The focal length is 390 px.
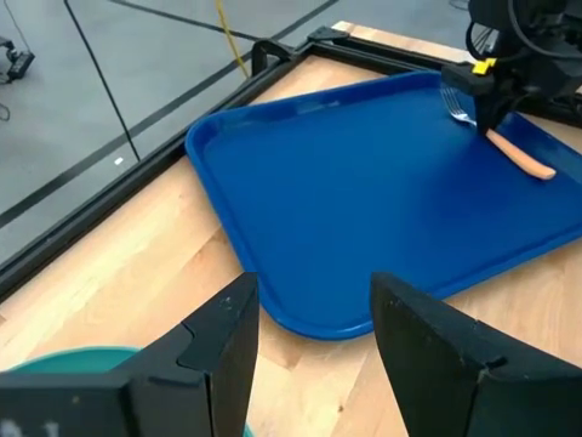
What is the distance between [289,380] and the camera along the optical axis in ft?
0.999

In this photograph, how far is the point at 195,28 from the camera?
9.608ft

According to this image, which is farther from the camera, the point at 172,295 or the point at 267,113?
the point at 267,113

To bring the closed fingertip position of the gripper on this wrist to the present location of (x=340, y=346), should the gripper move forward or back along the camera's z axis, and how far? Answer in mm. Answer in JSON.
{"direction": "forward", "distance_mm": 216}

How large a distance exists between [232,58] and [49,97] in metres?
1.142

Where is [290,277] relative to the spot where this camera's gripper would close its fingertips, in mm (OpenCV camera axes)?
(-8, 36, 261)

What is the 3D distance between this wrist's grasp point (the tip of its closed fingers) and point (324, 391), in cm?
22.2

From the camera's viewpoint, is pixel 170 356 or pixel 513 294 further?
pixel 513 294

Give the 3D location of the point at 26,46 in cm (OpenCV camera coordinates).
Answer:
(-180.3, -116.8, 259.6)

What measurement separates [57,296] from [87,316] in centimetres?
3.9

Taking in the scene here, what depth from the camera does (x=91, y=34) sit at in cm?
279.5

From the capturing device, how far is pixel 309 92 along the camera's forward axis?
570 millimetres

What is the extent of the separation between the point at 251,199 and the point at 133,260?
141 mm

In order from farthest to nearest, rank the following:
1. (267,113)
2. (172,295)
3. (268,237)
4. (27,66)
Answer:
(27,66)
(267,113)
(268,237)
(172,295)

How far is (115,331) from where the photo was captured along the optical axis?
324mm

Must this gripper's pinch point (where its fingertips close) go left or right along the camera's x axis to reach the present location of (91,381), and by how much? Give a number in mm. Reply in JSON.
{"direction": "left", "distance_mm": 25}

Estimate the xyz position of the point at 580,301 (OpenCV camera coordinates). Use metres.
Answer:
(0.269, 0.078, 0.370)

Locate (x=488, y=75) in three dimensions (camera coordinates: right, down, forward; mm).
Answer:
(221, -160, 445)

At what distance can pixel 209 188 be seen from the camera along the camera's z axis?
42.1cm

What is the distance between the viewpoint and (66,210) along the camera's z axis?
161.8cm

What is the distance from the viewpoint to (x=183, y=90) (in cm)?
232.1

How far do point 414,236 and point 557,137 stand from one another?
1.036ft

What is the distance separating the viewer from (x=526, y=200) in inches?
18.08

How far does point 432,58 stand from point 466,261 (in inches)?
17.03

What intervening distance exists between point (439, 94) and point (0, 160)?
2.005 m

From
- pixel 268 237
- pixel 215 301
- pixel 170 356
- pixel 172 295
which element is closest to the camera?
pixel 170 356

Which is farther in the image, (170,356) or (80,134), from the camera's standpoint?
(80,134)
